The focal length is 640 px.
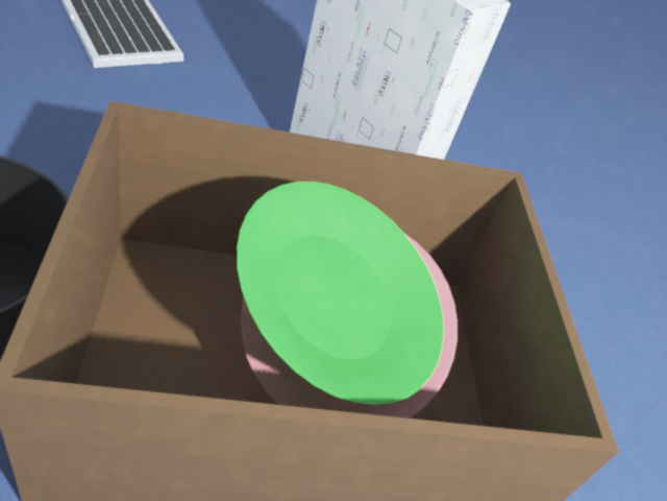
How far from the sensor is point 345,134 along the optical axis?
75.1cm

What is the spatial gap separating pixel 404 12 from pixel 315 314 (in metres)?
0.317

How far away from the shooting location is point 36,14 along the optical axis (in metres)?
0.963

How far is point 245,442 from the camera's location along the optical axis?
1.361 feet

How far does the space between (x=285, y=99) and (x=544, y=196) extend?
0.405m

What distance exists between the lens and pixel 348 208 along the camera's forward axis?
569mm

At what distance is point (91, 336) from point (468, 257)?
40.2cm

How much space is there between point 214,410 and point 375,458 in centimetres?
11.9

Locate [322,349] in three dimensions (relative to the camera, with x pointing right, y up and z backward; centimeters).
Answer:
(-0.8, -7.6, -49.0)

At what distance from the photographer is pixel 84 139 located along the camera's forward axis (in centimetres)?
79.1

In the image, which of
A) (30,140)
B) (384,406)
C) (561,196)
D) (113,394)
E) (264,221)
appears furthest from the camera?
(561,196)

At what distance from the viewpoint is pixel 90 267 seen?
1.809 ft

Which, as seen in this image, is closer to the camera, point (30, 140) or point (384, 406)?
point (384, 406)

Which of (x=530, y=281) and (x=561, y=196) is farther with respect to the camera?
(x=561, y=196)

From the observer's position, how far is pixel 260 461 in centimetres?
43.5

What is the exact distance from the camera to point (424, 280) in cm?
57.2

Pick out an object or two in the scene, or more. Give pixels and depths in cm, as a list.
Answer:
- plate [340, 292]: 53.0 cm
- box [394, 70]: 65.8 cm

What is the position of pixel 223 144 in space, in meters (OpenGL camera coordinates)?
(-0.103, 0.100, -0.602)
